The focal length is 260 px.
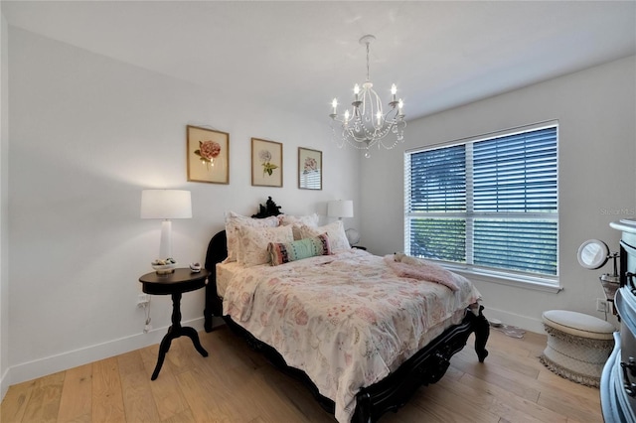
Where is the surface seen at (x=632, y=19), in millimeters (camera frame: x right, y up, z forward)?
(2230, 1363, 1825)

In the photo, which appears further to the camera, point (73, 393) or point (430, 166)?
point (430, 166)

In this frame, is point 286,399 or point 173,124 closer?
point 286,399

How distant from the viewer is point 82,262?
2203 millimetres

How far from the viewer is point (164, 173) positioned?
2.61 meters

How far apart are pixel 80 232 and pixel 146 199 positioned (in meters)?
0.64

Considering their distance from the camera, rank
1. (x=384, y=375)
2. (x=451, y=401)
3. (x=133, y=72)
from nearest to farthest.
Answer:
(x=384, y=375)
(x=451, y=401)
(x=133, y=72)

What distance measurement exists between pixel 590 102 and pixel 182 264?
4.33 m

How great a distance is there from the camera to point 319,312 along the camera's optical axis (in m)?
1.45

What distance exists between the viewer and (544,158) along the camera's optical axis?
2.78 meters

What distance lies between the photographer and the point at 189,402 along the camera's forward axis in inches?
68.4

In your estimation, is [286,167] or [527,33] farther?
[286,167]

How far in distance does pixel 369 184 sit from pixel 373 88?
6.08 ft

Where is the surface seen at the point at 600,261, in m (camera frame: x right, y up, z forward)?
(2.02, -0.36, 1.84)

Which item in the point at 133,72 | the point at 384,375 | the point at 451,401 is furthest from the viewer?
the point at 133,72

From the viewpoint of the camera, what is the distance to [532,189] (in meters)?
2.85

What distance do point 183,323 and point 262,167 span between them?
6.50 feet

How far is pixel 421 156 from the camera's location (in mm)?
3838

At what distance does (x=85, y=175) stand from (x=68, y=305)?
110cm

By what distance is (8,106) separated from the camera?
1.92 m

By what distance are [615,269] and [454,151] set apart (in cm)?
214

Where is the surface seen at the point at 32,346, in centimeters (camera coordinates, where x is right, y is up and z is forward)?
(-222, -105, 200)

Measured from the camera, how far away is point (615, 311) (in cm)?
114
